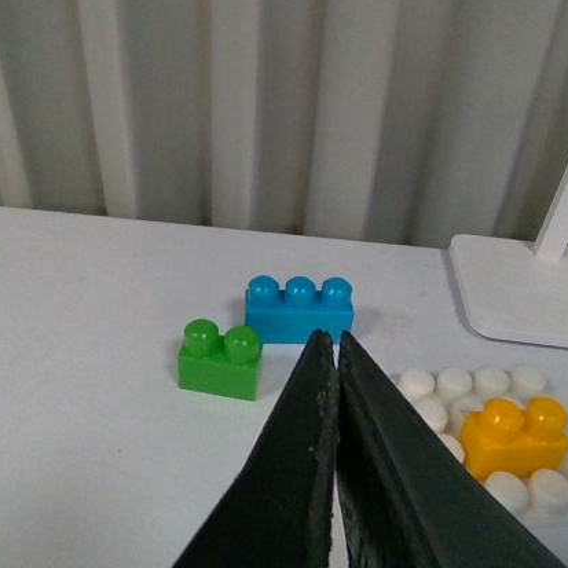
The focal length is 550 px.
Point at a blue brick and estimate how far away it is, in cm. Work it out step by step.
Location: (284, 317)
Edge pixels: (244, 308), (353, 312)
Size in pixels = sqrt((353 - 244)^2 + (312 - 308)^2) = 109 px
True size: about 9.6 cm
Depth = focal length * true size / size in pixels = 550 * 9.6 / 109 = 48.4 cm
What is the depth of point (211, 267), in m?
0.62
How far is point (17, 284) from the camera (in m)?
0.56
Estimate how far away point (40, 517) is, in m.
0.36
